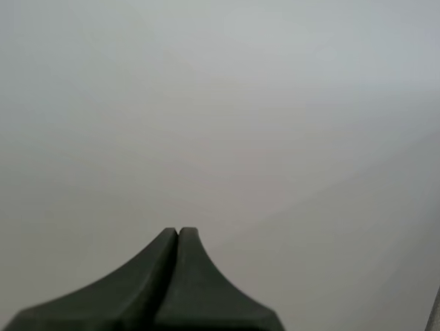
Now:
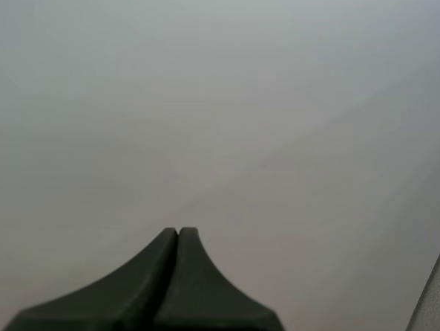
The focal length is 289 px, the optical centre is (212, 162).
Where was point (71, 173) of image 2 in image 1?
[59, 233]
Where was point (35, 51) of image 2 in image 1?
[42, 117]
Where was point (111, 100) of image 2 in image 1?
[107, 165]
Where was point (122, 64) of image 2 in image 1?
[122, 133]
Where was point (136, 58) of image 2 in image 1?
[135, 129]
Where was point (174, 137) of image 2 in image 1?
[165, 203]
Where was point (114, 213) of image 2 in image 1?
[97, 276]
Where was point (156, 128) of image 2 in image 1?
[147, 193]
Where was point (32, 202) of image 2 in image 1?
[13, 261]
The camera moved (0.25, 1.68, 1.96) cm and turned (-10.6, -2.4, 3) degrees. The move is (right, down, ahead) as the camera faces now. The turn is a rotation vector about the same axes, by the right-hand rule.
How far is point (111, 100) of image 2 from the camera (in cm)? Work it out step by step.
In image 1: (107, 165)
Lens distortion: small
Corrected for the turn = (107, 165) rotated by (10.6, 2.4, -3) degrees = (118, 117)
Shift in y = 117 - 100 = 17 px
Pixels from centre = 117 - 162 = -45 px
Depth = (focal length * move down - pixels from centre * move ahead) / shift = (289 * 1.68 - (-45) * 1.96) / 17 = (485.52 - (-88.2)) / 17 = 573.72 / 17 = 33.7 cm
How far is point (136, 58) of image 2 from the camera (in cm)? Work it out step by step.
In image 1: (135, 129)
Lens distortion: small
Corrected for the turn = (135, 129) rotated by (10.6, 2.4, -3) degrees = (142, 78)
Shift in y = 78 - 58 = 20 px
Pixels from centre = 78 - 162 = -84 px
Depth = (focal length * move down - pixels from centre * move ahead) / shift = (289 * 1.68 - (-84) * 1.96) / 20 = (485.52 - (-164.64)) / 20 = 650.16 / 20 = 32.5 cm
